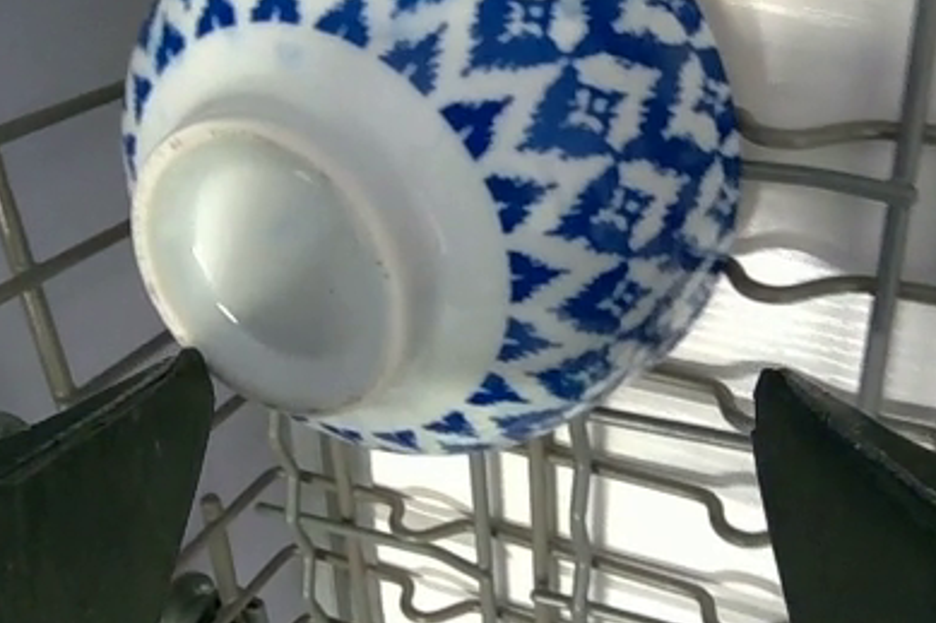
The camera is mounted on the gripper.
Measured at the fingertips, my distance to the bowl near [429, 128] is 4cm.
